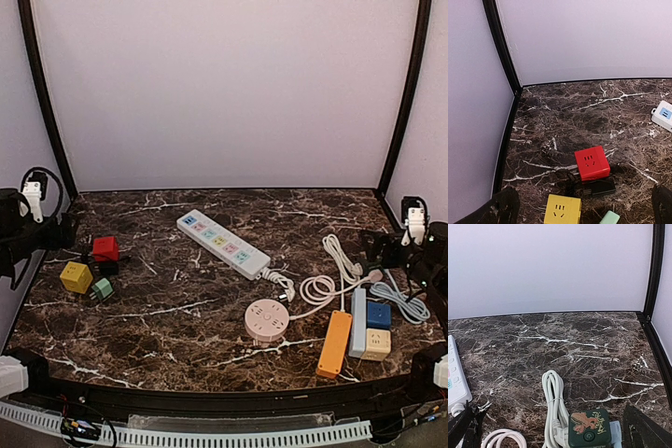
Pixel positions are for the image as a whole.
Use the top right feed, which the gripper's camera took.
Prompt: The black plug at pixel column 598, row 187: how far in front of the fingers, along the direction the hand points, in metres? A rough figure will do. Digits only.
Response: 0.15

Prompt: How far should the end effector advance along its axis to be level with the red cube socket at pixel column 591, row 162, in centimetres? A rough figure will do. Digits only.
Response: 18

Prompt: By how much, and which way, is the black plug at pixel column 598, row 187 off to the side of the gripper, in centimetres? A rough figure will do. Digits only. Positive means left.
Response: -3

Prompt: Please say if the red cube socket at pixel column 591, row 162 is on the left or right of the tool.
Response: right

